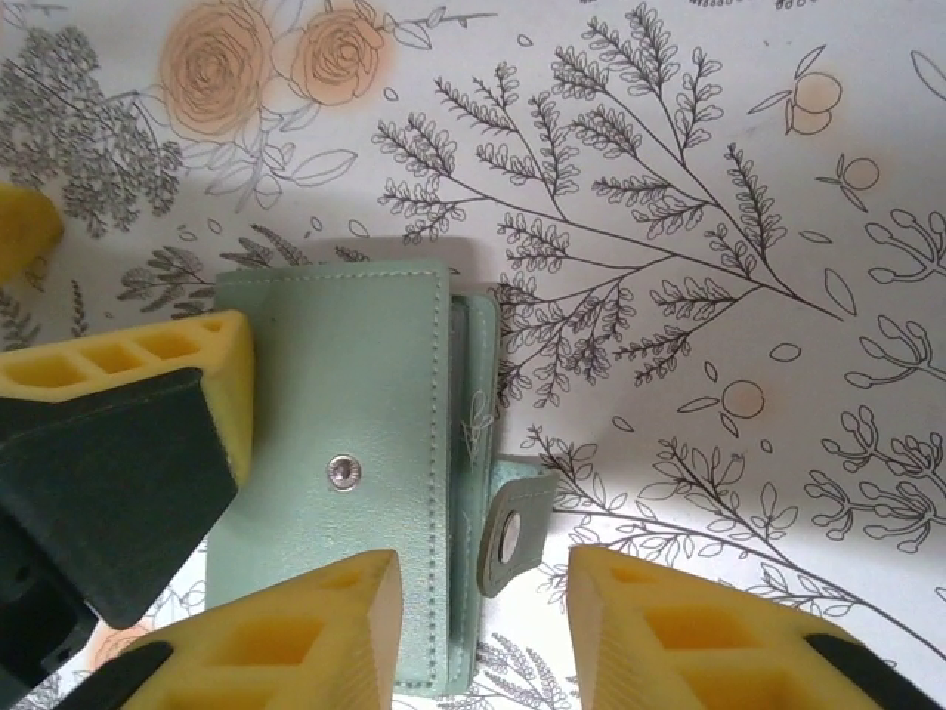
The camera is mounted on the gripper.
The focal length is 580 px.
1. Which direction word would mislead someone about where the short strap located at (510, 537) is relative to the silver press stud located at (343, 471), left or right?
Left
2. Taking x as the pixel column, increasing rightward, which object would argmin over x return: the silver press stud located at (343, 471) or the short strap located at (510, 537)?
The silver press stud
